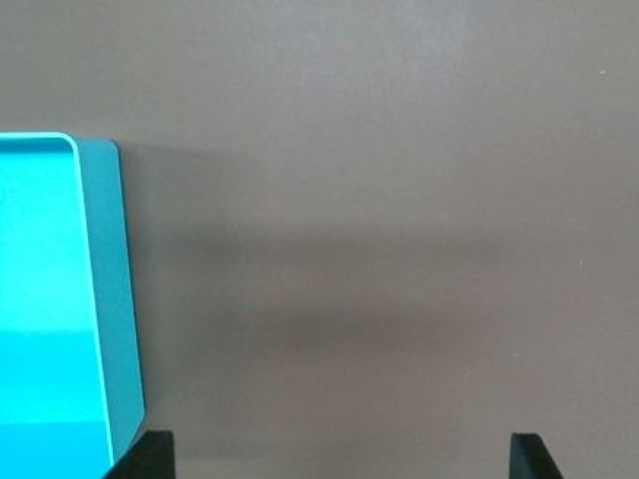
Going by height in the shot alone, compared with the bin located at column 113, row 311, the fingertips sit lower.
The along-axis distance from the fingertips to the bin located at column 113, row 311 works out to 36.3 cm.
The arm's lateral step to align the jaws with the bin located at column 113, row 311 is 24.2 cm left.
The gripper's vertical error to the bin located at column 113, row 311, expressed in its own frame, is 4.6 cm down.
